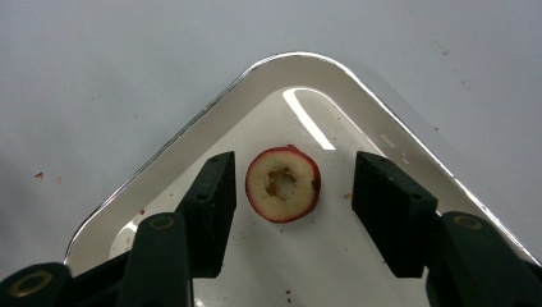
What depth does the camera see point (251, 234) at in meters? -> roughly 0.122 m
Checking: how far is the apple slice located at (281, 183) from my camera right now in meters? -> roughly 0.106 m
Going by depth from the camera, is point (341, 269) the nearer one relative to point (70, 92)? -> yep
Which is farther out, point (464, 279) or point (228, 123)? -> point (228, 123)
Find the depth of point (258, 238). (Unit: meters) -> roughly 0.121 m
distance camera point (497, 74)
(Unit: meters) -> roughly 0.114 m
